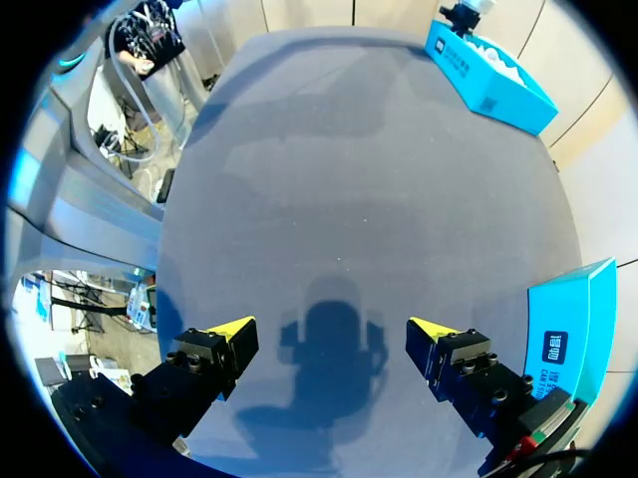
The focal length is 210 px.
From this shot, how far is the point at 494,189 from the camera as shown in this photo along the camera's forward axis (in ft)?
0.953

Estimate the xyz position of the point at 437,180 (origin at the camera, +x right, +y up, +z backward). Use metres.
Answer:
(0.165, 0.102, -0.293)

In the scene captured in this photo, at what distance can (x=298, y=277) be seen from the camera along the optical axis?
0.858 ft

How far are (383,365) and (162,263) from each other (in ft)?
1.225

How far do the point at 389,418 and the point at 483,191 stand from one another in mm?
392

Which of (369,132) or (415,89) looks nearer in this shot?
(369,132)

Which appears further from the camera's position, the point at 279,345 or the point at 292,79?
the point at 292,79

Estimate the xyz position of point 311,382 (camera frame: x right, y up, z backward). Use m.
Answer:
(-0.028, -0.178, -0.228)

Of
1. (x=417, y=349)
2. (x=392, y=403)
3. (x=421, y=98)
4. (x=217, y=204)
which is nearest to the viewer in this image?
(x=417, y=349)

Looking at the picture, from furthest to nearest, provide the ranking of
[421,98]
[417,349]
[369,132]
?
[421,98], [369,132], [417,349]

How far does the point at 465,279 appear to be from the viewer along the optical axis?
0.256 metres

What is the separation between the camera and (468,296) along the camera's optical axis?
250 millimetres

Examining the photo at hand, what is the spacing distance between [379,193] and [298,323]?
207mm

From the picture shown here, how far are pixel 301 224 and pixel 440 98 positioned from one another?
431mm

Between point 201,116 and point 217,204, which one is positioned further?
point 201,116

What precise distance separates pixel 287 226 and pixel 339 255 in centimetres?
8.0

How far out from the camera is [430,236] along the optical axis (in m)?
0.272

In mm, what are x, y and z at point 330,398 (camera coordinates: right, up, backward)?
(-3, -202, -222)

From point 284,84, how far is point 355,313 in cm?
48.0

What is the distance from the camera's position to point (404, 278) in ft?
0.849

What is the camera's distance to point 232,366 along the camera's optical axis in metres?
0.075

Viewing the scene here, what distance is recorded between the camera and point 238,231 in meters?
0.277

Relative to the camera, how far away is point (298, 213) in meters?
0.282
